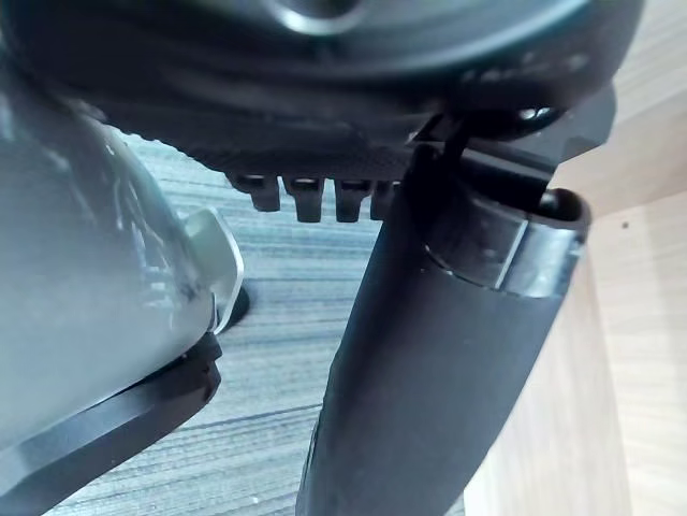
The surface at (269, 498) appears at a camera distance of 42 centimeters.
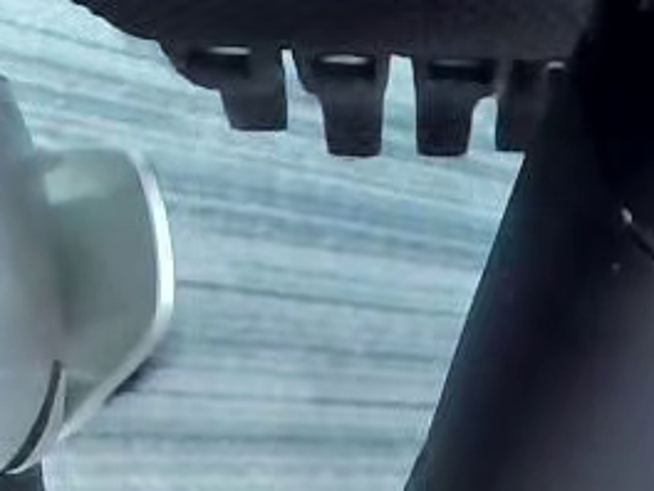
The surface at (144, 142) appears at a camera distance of 48 centimeters.
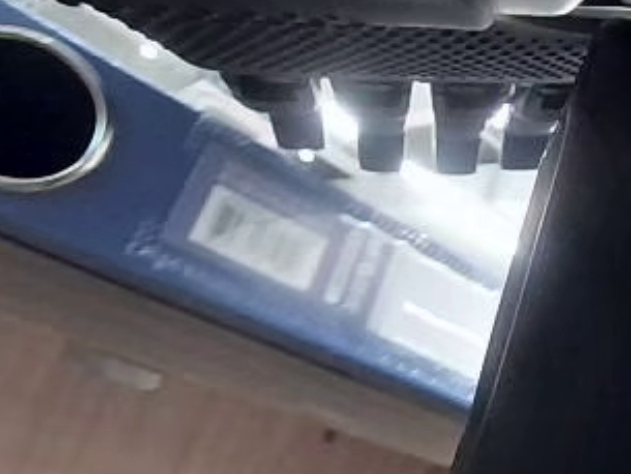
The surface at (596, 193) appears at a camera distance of 5 centimeters.
